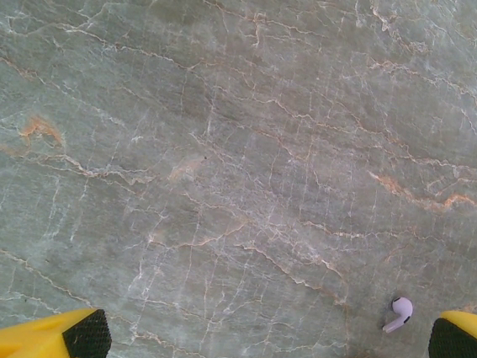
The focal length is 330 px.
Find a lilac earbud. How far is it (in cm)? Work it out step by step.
Location: (399, 312)
Opposite edges: (393, 331), (405, 297)
Span in pixels = sqrt((405 - 393)**2 + (331 - 297)**2) = 36 px
True span ~ 3.0 cm
Depth = focal length * true span / span in pixels = 330 * 3.0 / 36 = 27.5 cm
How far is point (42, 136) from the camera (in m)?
0.170
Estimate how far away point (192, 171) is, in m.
0.203
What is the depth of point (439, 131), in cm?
29.0
